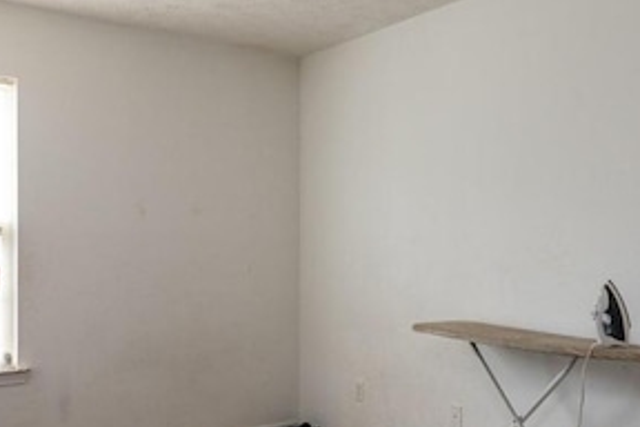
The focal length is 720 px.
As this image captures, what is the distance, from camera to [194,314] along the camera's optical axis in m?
4.20

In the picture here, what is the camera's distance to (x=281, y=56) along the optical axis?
14.9 ft

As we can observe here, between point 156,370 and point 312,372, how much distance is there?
93 cm

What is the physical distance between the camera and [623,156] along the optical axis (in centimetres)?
265

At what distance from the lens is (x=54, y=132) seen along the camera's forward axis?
384 cm

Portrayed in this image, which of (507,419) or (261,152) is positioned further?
(261,152)

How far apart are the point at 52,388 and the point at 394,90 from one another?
2314 millimetres

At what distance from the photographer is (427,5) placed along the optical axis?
356 cm

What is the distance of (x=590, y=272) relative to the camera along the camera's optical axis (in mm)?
2746

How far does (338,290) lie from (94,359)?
1354 mm

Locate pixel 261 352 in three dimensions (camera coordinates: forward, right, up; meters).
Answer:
(4.41, -0.34, -0.85)

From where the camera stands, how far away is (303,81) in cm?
460

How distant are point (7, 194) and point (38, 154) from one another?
0.25 meters

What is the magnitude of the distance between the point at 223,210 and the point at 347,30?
1250mm

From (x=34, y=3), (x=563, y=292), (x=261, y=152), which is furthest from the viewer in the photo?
(x=261, y=152)

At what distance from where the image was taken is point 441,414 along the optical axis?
3.46 meters

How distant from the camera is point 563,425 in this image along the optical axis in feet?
9.29

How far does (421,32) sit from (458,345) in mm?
1588

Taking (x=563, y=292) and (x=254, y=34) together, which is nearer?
(x=563, y=292)

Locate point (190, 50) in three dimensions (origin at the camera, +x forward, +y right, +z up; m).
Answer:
(4.24, -0.70, 0.90)

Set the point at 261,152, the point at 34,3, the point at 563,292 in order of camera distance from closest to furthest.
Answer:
the point at 563,292, the point at 34,3, the point at 261,152

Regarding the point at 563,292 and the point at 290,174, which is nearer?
the point at 563,292

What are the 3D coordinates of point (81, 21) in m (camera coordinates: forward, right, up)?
(3.94, -1.19, 0.97)
